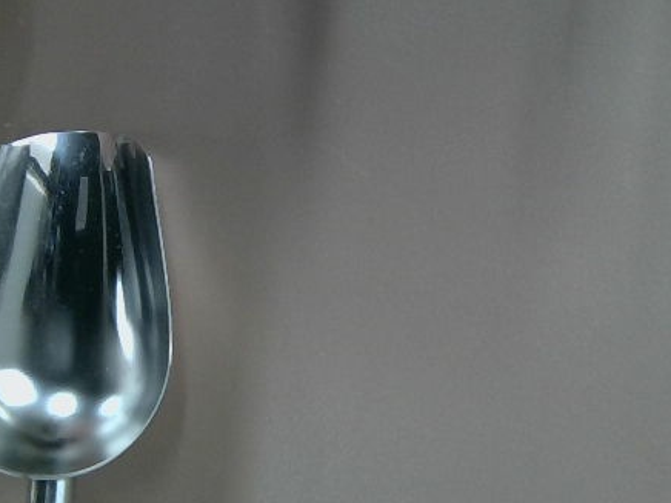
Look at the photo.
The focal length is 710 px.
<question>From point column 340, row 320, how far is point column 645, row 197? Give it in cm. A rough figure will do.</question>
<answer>14</answer>
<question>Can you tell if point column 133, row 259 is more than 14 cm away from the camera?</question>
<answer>Yes</answer>
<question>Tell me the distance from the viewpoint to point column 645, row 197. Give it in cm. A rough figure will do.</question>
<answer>31</answer>
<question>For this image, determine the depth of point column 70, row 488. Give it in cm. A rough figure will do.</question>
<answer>29</answer>
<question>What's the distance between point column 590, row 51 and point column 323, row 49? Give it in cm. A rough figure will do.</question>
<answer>11</answer>
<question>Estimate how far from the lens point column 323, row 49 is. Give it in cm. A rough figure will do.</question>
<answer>31</answer>
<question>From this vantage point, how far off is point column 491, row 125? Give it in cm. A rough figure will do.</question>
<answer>31</answer>
